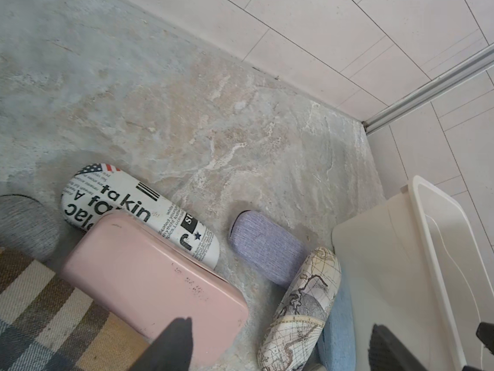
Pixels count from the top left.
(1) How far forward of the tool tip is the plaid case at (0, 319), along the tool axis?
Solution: 2.0 inches
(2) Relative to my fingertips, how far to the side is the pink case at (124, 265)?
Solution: left: 5.1 inches
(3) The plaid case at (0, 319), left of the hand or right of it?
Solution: left
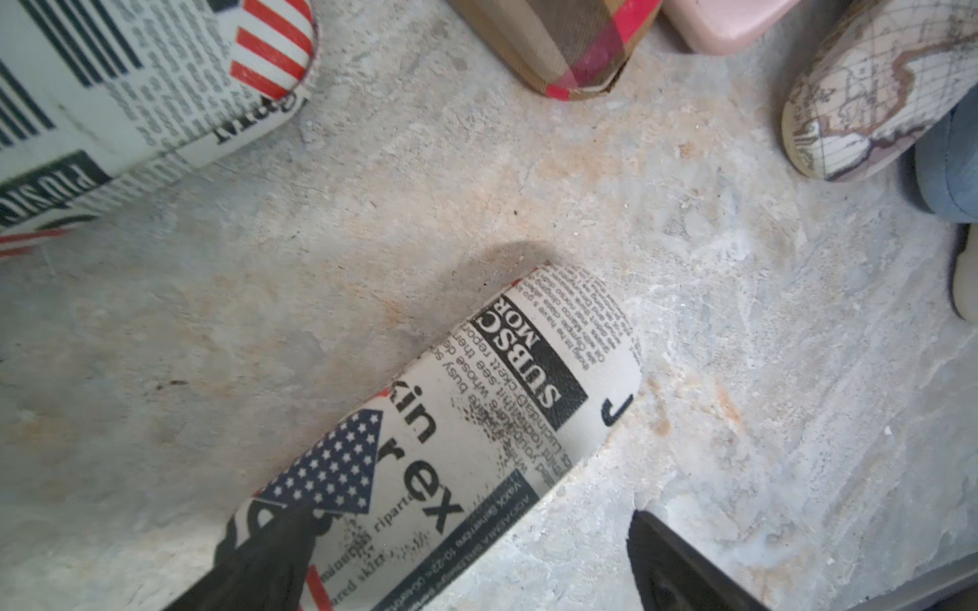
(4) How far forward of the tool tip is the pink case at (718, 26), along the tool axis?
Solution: 4.2 inches
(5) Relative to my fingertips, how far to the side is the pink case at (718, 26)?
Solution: right: 3.8 inches
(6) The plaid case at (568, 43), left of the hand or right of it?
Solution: right
